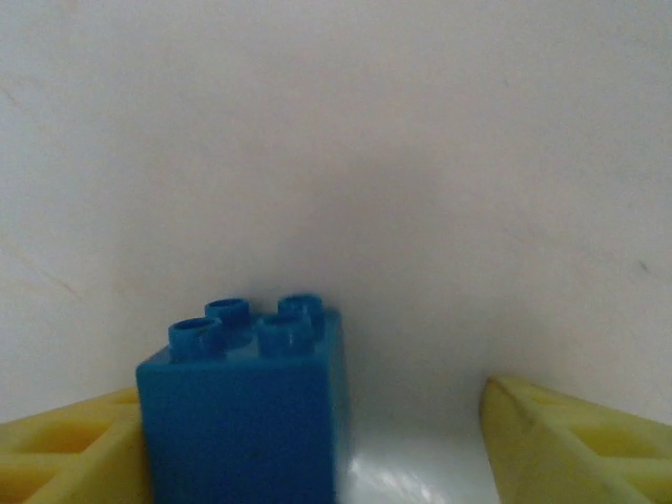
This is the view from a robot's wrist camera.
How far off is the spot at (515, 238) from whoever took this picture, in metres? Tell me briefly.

0.088 metres or so.

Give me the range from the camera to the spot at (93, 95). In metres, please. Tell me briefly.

Looks like 0.092 metres.

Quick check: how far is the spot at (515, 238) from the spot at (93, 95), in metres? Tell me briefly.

I'd say 0.099 metres.

